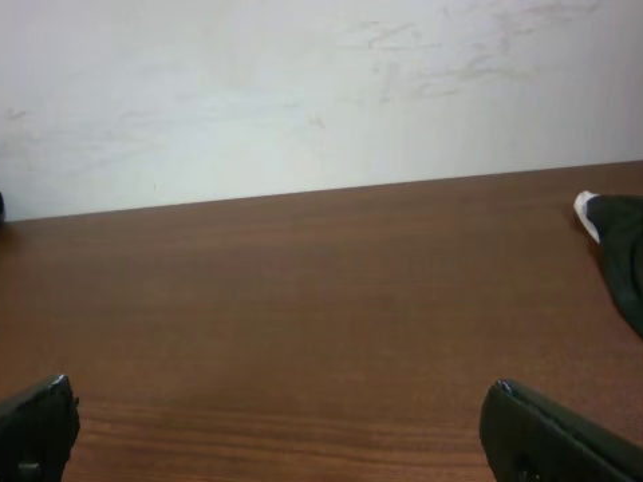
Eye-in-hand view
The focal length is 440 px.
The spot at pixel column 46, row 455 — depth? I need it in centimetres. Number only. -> 7.8
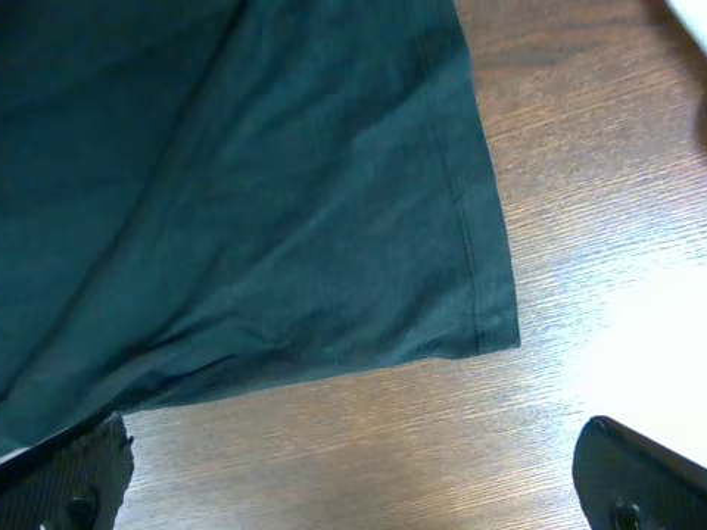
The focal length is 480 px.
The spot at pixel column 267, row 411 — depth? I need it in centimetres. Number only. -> 30.2
